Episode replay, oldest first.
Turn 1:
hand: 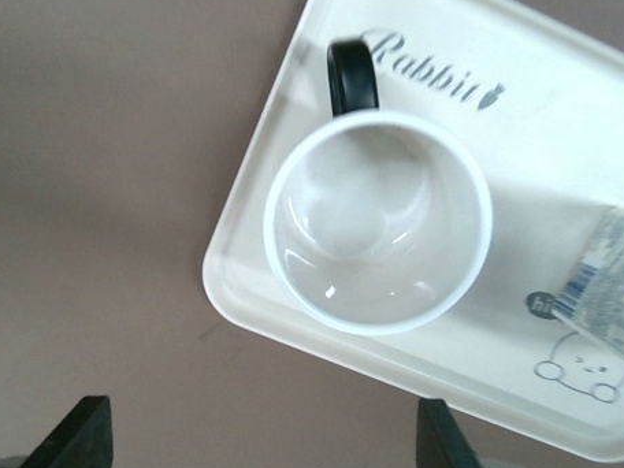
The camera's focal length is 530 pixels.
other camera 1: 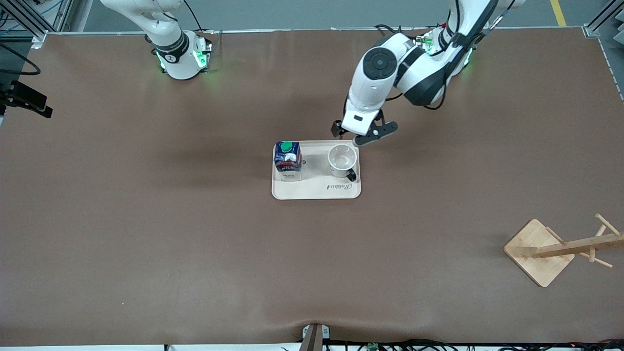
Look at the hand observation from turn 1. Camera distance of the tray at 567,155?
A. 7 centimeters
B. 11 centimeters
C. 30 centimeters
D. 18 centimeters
C
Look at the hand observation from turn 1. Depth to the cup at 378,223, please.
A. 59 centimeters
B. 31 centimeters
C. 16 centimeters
B
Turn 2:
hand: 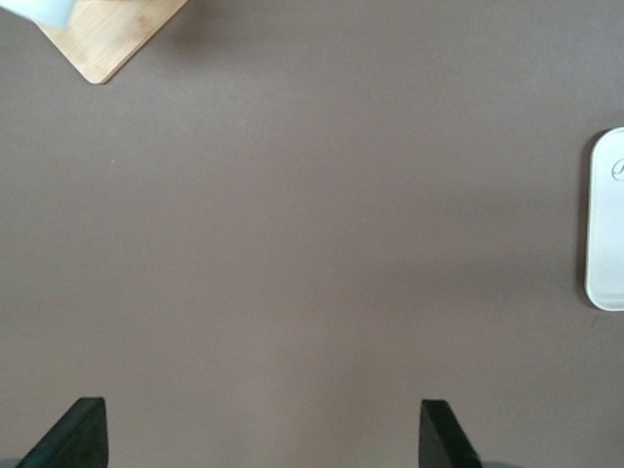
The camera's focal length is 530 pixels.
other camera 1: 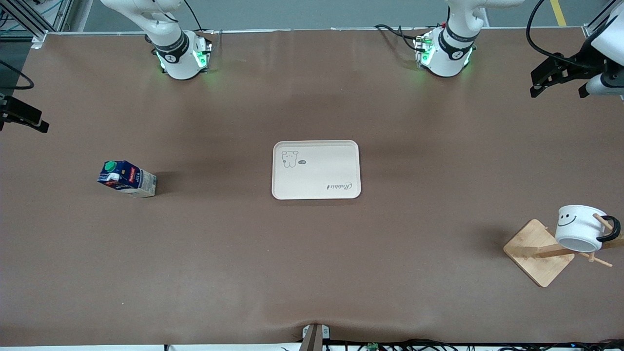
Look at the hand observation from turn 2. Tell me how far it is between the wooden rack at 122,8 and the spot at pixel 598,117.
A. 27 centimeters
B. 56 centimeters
B
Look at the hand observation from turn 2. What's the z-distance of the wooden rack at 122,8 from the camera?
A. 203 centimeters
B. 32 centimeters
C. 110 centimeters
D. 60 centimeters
D
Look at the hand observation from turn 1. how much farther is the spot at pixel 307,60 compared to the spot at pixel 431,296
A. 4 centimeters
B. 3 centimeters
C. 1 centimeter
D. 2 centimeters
A
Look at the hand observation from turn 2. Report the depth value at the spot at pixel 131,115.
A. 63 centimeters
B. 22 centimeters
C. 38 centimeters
A
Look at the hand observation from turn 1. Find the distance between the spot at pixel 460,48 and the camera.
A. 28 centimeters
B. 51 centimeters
A
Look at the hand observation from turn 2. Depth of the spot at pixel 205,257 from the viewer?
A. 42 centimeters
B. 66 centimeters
B
